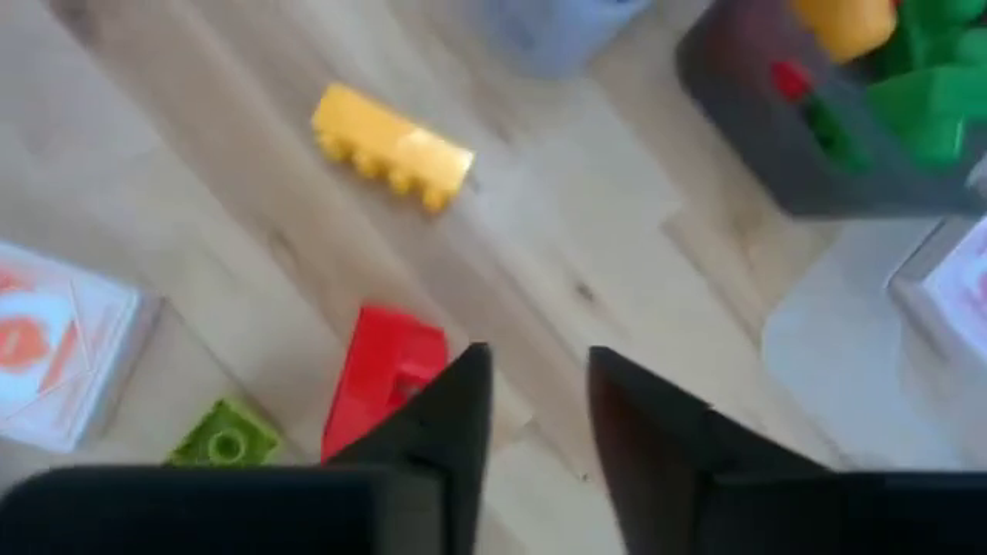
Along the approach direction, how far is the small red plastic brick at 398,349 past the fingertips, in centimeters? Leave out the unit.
8.0
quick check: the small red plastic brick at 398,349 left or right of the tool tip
left
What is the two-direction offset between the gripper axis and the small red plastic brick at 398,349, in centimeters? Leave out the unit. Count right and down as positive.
[-4.9, 4.0]
